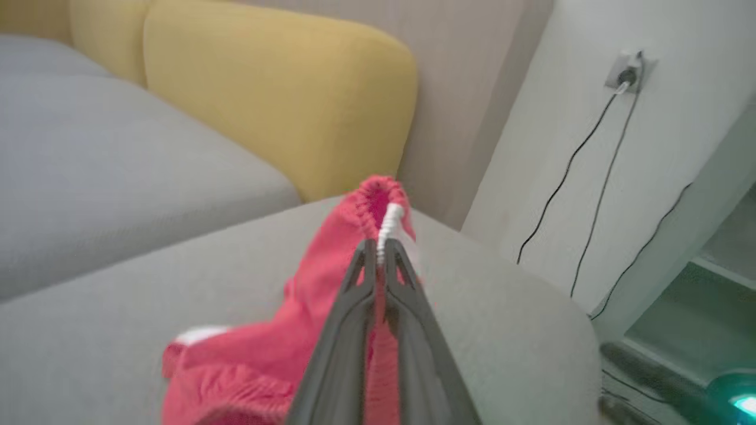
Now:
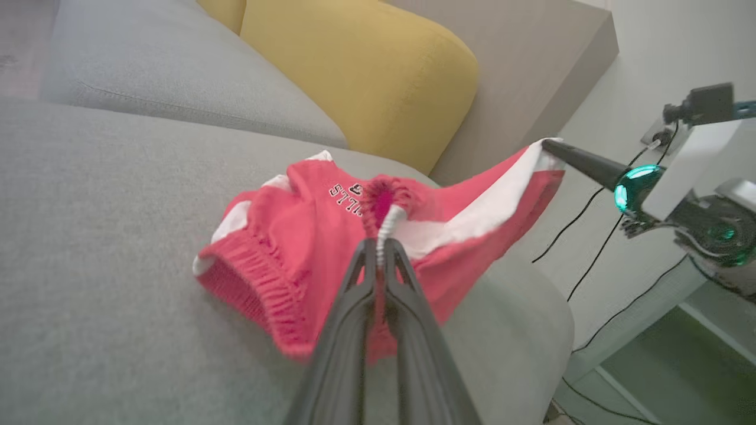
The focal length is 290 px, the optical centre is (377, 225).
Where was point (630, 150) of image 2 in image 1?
[599, 104]
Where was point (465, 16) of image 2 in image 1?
[382, 2]
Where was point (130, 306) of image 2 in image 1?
out of view
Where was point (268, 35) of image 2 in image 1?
[176, 83]
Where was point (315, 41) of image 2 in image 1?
[225, 81]
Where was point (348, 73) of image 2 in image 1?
[272, 110]
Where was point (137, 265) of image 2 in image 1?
out of view
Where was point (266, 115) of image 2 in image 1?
[191, 200]
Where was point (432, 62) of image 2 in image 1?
[359, 74]
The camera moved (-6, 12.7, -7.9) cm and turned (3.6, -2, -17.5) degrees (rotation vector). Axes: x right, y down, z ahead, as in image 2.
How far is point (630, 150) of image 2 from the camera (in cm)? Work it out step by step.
In image 1: (599, 104)
Lens distortion: too large to triangulate
Depth by eye ≈ 83.1 cm
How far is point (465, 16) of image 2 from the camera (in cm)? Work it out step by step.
In image 1: (382, 2)
Lens distortion: small
With the camera's turn undone = (382, 2) rotated by (-3.6, 2, 17.5) degrees = (453, 41)
Parallax in y = 41 - 16 = 25 px
Pixels from centre = 41 - 225 = -184 px
Depth = (focal length * move down - pixels from centre * move ahead) / parallax = (290 * 12.7 - (-184) * (-7.9)) / 25 = (3683 - 1453.6) / 25 = 2229.4 / 25 = 89.2 cm
